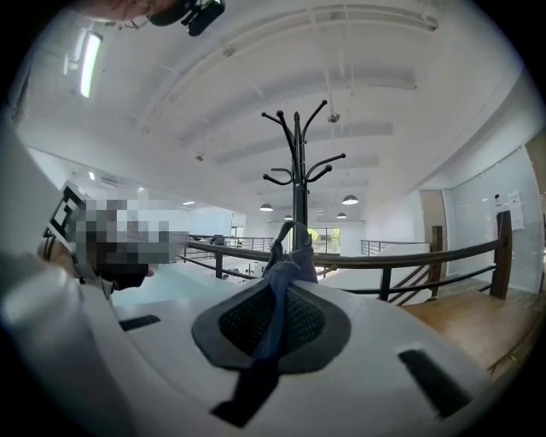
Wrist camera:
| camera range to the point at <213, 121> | 8 ft |
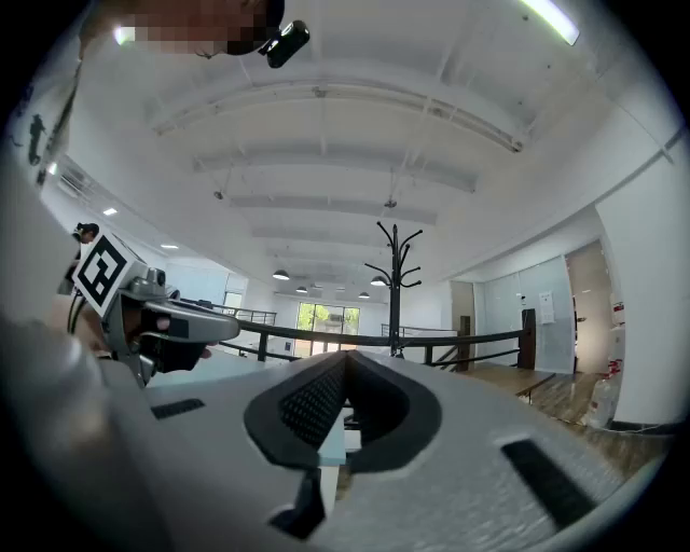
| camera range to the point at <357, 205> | 13 ft |
